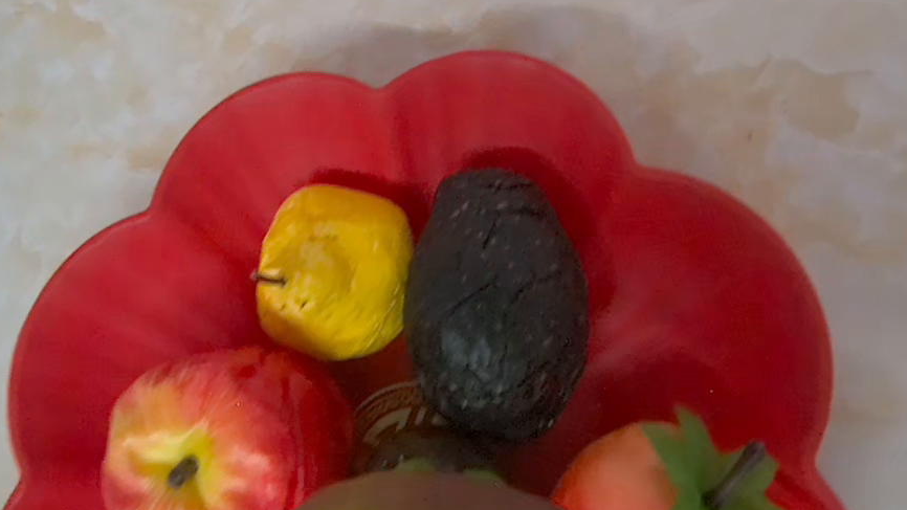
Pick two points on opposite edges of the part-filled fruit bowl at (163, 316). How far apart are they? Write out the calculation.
Physical size ≈ 23.9 cm
Opposite edges: (9, 415), (820, 438)
Apparent size = sqrt((820 - 9)^2 + (438 - 415)^2) = 811 px
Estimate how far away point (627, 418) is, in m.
0.23
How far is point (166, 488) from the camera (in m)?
0.19
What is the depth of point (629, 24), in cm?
28.3
